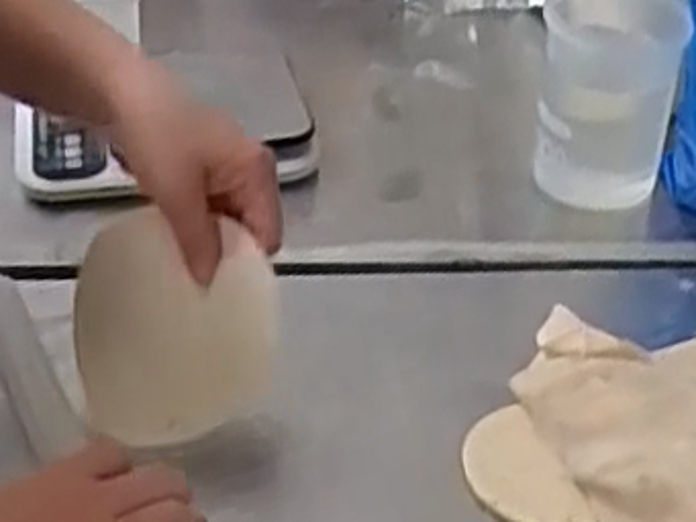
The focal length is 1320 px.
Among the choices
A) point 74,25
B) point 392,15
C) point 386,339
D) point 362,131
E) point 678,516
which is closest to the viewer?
point 678,516

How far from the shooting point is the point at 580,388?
0.695m

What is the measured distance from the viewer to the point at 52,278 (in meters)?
0.840

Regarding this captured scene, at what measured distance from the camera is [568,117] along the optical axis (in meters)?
0.879

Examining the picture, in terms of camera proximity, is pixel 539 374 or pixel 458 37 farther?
pixel 458 37

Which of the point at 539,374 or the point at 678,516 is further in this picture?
the point at 539,374

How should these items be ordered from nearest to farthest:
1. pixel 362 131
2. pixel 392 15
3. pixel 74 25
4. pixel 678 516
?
pixel 678 516 → pixel 74 25 → pixel 362 131 → pixel 392 15

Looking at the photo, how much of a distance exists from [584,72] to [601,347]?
0.723ft

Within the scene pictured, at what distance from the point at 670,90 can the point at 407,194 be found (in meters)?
0.194

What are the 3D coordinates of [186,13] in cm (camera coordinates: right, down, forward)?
(-14.2, -22.0, 117.9)

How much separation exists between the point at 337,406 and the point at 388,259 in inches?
4.92

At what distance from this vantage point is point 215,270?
0.719m

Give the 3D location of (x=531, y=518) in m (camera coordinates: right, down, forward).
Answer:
(0.097, 0.137, 0.697)

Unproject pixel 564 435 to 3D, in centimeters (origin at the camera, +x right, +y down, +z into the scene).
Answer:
(11.4, 9.2, 69.3)

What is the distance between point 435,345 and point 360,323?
50 millimetres

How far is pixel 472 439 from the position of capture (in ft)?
2.391

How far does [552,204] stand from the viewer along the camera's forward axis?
914 millimetres

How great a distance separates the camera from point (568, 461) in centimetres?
68.8

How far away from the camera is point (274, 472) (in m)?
0.749

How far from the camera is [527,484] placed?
0.705 m

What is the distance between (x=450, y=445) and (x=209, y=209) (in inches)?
7.43

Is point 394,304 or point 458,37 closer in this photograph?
point 394,304

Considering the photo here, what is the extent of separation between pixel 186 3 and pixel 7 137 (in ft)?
1.070
